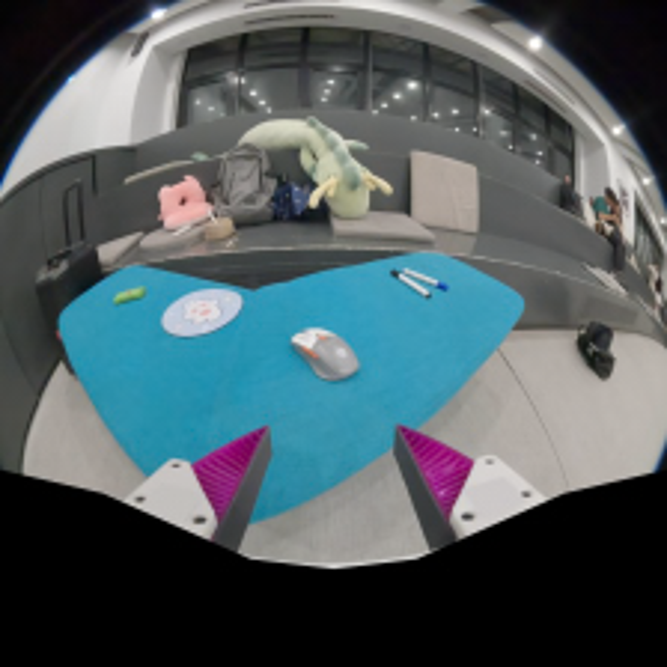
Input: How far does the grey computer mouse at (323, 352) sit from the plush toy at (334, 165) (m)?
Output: Around 1.00 m.
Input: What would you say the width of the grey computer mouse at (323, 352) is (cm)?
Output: Roughly 6 cm.
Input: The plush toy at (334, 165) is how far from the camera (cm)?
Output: Somewhere near 101 cm.
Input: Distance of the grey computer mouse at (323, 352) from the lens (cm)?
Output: 40 cm, roughly.
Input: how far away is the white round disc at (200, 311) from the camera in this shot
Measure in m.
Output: Looks like 0.54 m.
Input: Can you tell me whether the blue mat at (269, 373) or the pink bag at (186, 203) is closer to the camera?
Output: The blue mat is in front.
